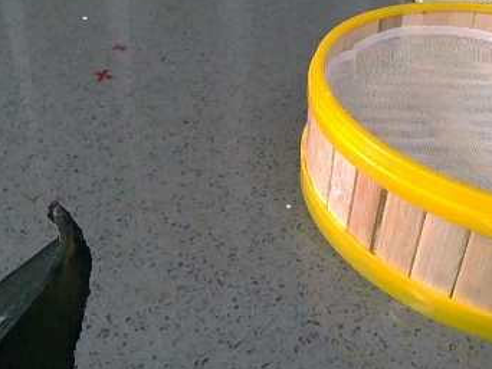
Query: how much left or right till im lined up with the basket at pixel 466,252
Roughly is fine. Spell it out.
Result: right by six centimetres
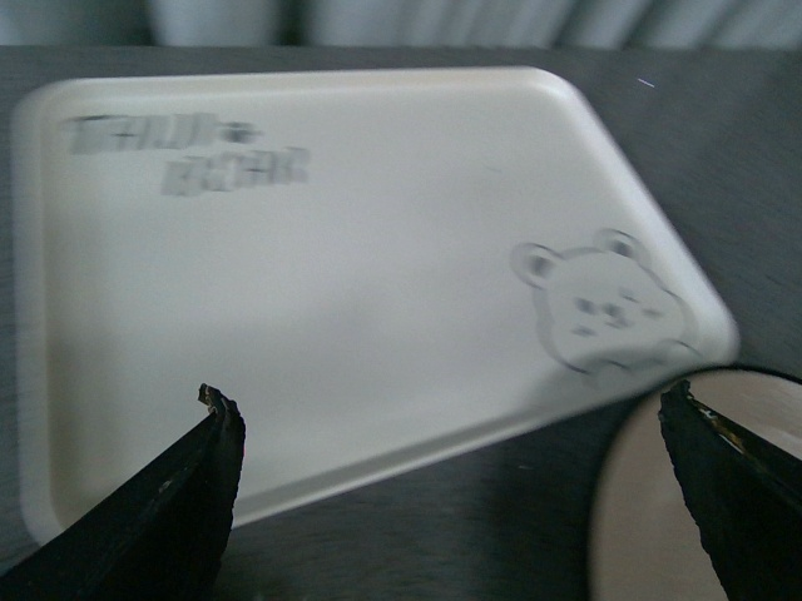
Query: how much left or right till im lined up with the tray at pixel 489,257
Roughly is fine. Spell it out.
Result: right by five centimetres
